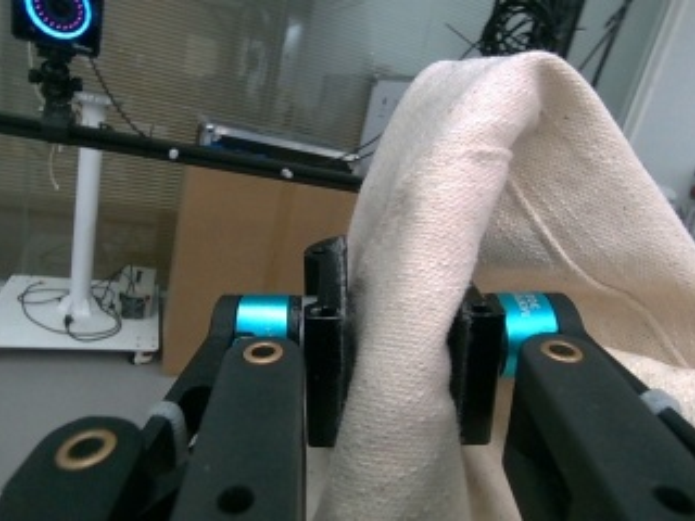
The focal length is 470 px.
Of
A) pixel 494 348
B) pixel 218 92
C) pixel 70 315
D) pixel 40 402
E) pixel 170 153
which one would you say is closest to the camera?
pixel 494 348

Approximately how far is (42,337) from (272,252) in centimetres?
99.3

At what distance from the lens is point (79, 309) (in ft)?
6.694

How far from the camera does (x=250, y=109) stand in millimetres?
2384

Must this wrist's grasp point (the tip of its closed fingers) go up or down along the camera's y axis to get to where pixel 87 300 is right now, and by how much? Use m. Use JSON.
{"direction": "down", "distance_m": 0.172}

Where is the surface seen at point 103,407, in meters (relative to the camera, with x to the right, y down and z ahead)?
(-0.880, 0.528, 1.661)

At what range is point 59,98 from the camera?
33.76 inches

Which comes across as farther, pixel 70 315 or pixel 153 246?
pixel 153 246

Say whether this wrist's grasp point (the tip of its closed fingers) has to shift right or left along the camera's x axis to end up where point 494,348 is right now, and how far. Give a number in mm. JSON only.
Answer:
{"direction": "right", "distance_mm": 20}

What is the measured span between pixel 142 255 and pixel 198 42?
3.666ft

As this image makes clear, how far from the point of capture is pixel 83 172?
1817 mm

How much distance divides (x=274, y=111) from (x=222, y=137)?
0.576 m

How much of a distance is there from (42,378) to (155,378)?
0.401 m

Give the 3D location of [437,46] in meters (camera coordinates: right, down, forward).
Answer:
(0.488, -1.165, 2.571)

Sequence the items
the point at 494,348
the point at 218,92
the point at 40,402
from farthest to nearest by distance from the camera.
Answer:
the point at 218,92
the point at 40,402
the point at 494,348

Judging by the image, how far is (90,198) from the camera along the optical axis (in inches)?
73.18

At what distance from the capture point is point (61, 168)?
224.3 cm

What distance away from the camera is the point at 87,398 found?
1.680 m

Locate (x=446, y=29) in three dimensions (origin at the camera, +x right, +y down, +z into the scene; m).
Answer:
(0.532, -1.251, 2.553)

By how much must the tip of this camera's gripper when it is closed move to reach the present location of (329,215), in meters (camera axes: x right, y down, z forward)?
(-0.080, -0.185, 1.750)

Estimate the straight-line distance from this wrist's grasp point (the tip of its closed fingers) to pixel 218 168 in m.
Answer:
1.005

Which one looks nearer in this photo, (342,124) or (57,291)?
(57,291)

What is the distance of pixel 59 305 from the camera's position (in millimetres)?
2116

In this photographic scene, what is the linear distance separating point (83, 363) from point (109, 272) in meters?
0.720

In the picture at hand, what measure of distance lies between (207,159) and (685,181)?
9.856ft

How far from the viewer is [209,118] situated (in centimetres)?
233.5
